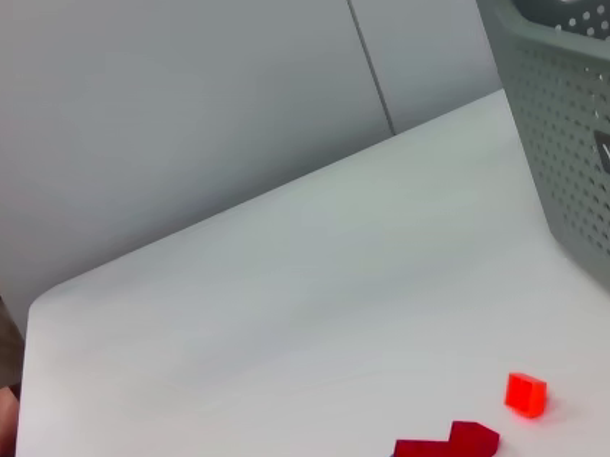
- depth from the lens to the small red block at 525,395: 0.415 m
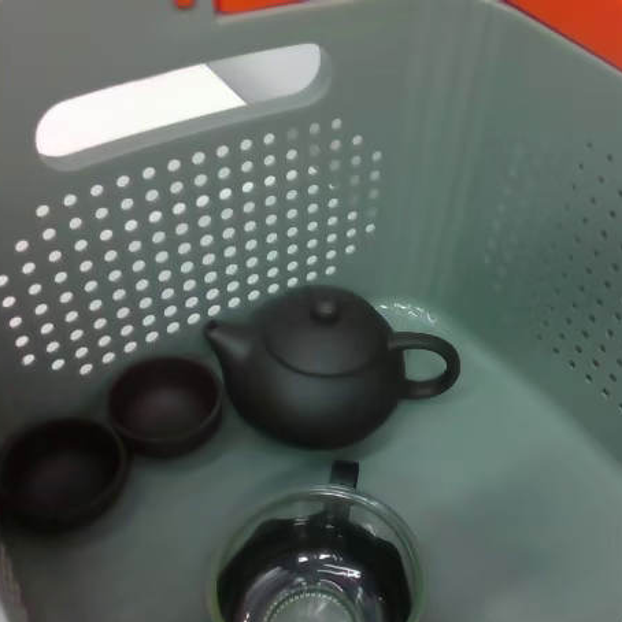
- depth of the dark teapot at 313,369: 0.325 m
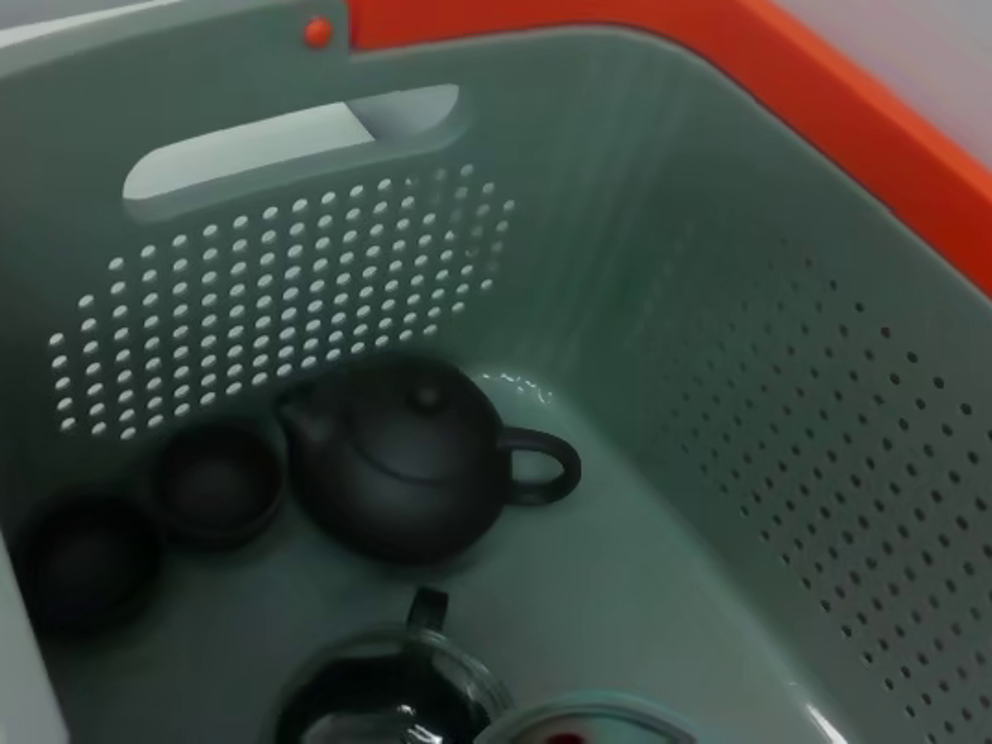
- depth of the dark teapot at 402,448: 0.356 m
